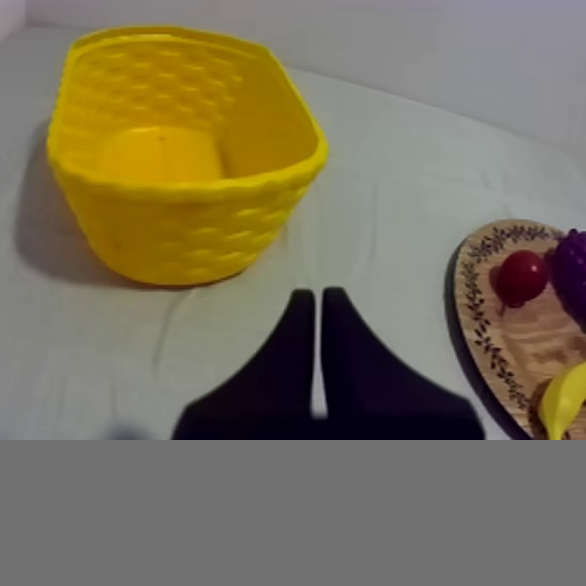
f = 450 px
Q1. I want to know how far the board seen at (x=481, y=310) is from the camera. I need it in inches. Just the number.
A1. 15.0

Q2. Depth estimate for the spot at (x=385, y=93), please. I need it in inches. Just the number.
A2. 27.8

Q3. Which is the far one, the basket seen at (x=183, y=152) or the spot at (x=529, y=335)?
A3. basket seen at (x=183, y=152)

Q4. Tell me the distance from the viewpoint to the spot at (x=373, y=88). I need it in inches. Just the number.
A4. 27.6

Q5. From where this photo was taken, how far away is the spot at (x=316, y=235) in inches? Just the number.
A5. 16.8

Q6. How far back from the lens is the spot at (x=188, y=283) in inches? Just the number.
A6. 13.2

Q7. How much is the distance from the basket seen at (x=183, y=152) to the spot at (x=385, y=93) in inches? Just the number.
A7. 15.4

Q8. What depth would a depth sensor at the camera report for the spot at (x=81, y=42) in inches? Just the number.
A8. 13.8

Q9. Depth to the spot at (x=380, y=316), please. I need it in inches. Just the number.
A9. 14.5

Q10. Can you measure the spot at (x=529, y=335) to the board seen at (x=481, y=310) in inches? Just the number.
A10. 2.5

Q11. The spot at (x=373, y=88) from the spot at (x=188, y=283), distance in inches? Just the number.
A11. 19.5

